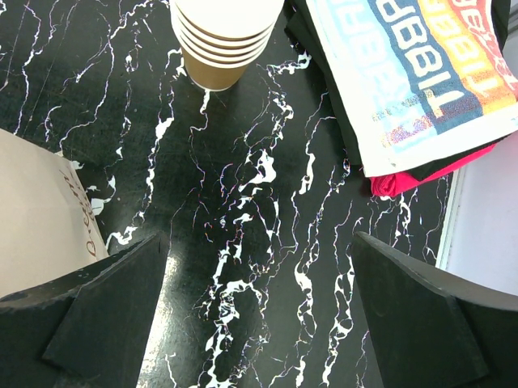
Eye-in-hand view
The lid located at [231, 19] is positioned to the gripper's left.
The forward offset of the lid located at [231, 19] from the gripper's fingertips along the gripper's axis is 6.6 inches.
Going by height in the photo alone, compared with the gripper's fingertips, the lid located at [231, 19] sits higher.
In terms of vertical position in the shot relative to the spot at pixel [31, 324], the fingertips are further up.
